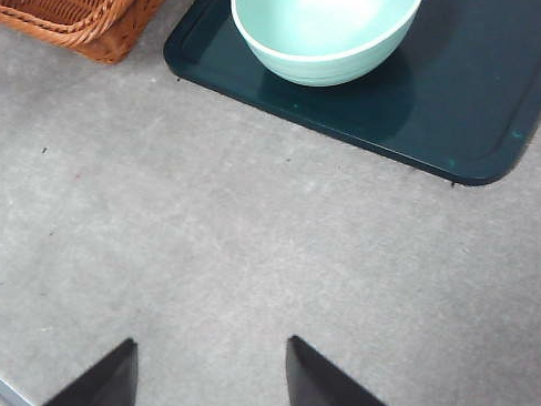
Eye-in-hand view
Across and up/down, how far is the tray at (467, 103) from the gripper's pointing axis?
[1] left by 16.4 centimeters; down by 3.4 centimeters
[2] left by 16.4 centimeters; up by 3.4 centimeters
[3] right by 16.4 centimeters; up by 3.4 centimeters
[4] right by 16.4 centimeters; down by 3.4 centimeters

[3] right by 16.4 centimeters; up by 3.4 centimeters

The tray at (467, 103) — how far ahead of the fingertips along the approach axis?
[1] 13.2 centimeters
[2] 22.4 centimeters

[2] 22.4 centimeters

